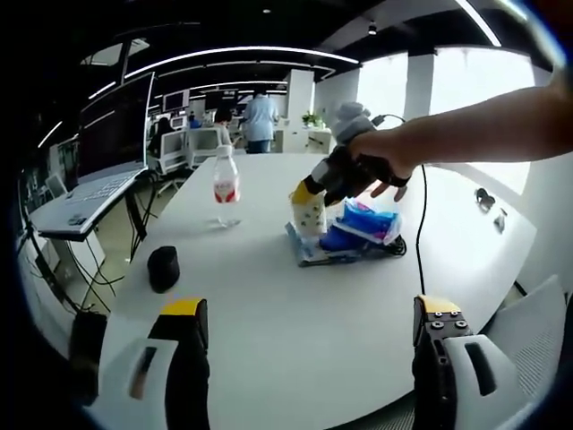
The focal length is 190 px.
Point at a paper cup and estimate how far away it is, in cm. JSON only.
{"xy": [309, 215], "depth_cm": 32.7}
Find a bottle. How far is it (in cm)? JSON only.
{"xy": [227, 196], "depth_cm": 35.6}
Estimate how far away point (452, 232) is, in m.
0.448
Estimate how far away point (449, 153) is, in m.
0.160
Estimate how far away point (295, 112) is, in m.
4.882
